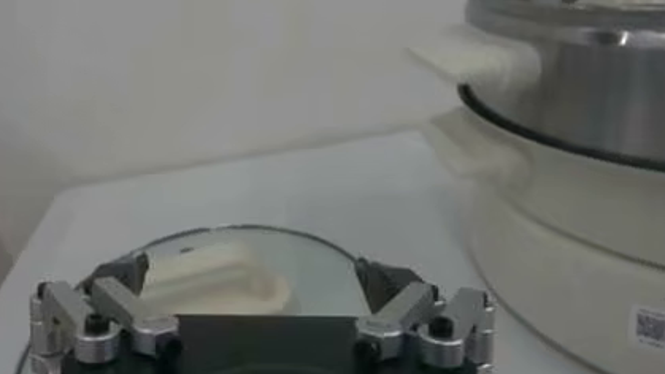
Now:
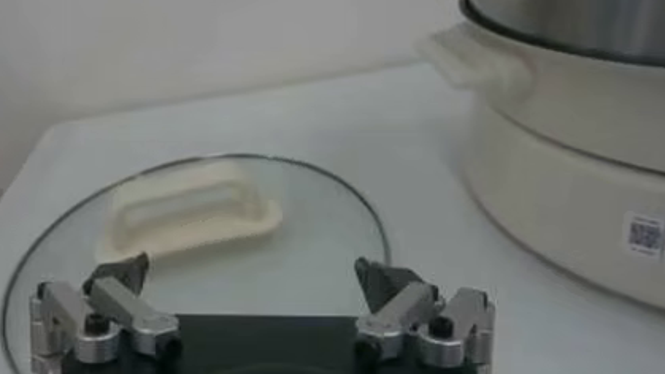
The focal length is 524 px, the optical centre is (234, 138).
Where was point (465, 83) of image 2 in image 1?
[466, 172]
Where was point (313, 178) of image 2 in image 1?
[320, 251]
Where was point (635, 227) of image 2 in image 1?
[641, 319]
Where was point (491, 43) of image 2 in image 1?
[489, 133]
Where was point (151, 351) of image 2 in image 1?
on the gripper
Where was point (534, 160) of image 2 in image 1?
[537, 246]
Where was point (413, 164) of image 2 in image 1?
[419, 235]
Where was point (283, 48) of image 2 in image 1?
[288, 114]
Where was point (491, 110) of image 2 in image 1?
[493, 192]
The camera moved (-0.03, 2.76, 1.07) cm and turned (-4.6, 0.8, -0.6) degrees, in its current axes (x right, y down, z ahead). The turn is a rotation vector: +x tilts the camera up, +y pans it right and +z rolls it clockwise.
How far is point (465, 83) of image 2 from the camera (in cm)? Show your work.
Match in image 1: (466, 172)
Lens distortion: small
Corrected for the turn = (466, 172) rotated by (4.6, -0.8, 0.6) degrees = (457, 132)
Parallax in y = 132 − 83 = 49 px
Pixels from centre = 132 − 138 = -6 px
Depth = (focal length × move down − pixels from centre × move ahead) ÷ parallax = (524 × 2.76 − (-6) × 1.07) ÷ 49 = (1446.24 − (-6.42)) ÷ 49 = 1452.66 ÷ 49 = 29.6 cm
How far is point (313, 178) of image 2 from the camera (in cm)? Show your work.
Match in image 1: (320, 251)
Lens distortion: small
Corrected for the turn = (320, 251) rotated by (4.6, -0.8, 0.6) degrees = (310, 208)
Parallax in y = 208 − 178 = 30 px
Pixels from centre = 208 − 138 = 70 px
Depth = (focal length × move down − pixels from centre × move ahead) ÷ parallax = (524 × 2.76 − 70 × 1.07) ÷ 30 = (1446.24 − 74.9) ÷ 30 = 1371.34 ÷ 30 = 45.7 cm
